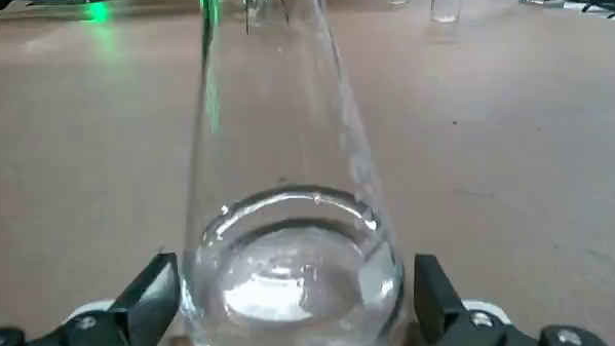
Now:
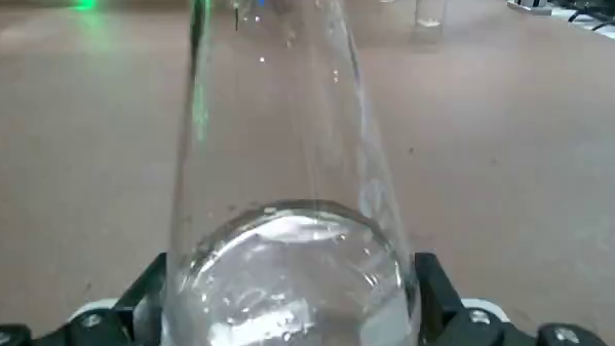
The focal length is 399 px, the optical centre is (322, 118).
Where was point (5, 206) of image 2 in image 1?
[63, 185]
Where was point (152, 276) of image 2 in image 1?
on the gripper
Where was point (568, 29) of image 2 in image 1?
[581, 18]
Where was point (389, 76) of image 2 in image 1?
[417, 63]
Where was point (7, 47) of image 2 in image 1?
[35, 56]
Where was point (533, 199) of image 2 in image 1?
[586, 158]
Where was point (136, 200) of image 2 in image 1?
[191, 175]
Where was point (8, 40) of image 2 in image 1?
[35, 50]
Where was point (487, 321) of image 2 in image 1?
on the gripper
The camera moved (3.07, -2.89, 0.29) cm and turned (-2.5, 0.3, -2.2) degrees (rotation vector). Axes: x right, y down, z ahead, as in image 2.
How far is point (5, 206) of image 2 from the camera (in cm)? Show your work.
Same point in image 1: (63, 185)
Lens distortion: small
Corrected for the turn = (63, 185) rotated by (2.5, -0.3, 2.2) degrees = (59, 157)
Disparity in x = 59 - 5 = 54 px
Pixels from centre = 59 - 322 = -263 px
Depth = (focal length × move right - pixels from centre × move ahead) / disparity = (399 × 3.07 - (-263) × 0.29) / 54 = (1224.93 - (-76.27)) / 54 = 1301.2 / 54 = 24.1 cm
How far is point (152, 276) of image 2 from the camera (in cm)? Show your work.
Same point in image 1: it moves with the camera, so can't triangulate
Depth by eye ≈ 11.8 cm
